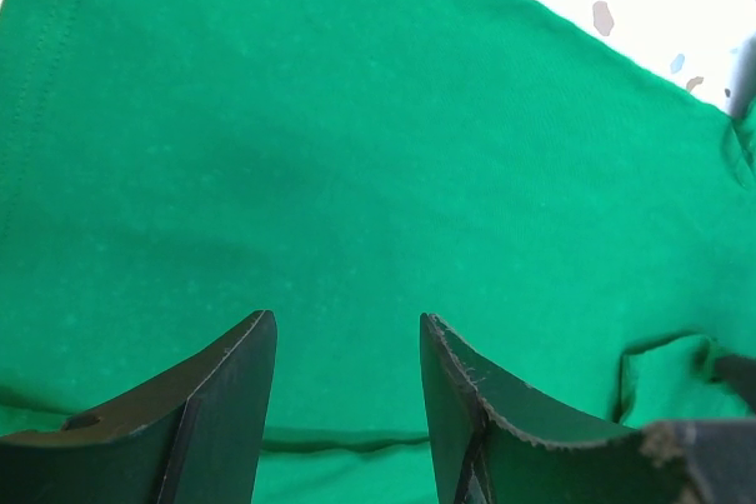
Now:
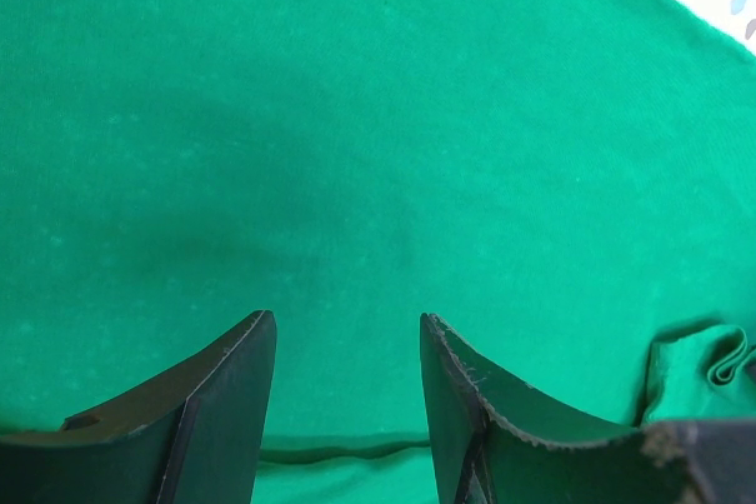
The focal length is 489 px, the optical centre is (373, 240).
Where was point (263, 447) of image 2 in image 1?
[263, 439]
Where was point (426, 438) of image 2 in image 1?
[416, 436]
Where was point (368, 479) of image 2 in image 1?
[358, 471]
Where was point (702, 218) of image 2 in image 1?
[662, 241]
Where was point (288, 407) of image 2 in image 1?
[287, 401]
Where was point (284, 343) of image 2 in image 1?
[285, 342]
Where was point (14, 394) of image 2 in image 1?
[58, 377]
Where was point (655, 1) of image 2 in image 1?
[602, 55]
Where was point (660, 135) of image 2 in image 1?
[616, 167]
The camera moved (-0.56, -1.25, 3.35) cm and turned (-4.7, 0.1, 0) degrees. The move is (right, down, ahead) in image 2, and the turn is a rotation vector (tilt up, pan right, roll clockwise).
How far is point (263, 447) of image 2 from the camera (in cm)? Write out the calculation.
Same point in image 1: (263, 439)
Lens distortion: small
With the camera's turn undone = (263, 439) rotated by (4.7, -0.1, 0) degrees = (265, 394)
Disparity in y = 394 - 447 = -53 px
Pixels from centre = 394 - 240 = 154 px
Depth = (focal length × move down - pixels from centre × move ahead) / disparity = (489 × (-1.25) - 154 × 3.35) / (-53) = (-611.25 - 515.9) / (-53) = -1127.15 / (-53) = 21.3 cm
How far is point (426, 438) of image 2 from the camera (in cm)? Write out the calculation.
Same point in image 1: (416, 436)
Lens distortion: small
With the camera's turn undone = (416, 436) rotated by (4.7, -0.1, 0) degrees = (414, 391)
Disparity in y = 391 - 438 = -47 px
Pixels from centre = 391 - 240 = 151 px
Depth = (focal length × move down - pixels from centre × move ahead) / disparity = (489 × (-1.25) - 151 × 3.35) / (-47) = (-611.25 - 505.85) / (-47) = -1117.1 / (-47) = 23.8 cm
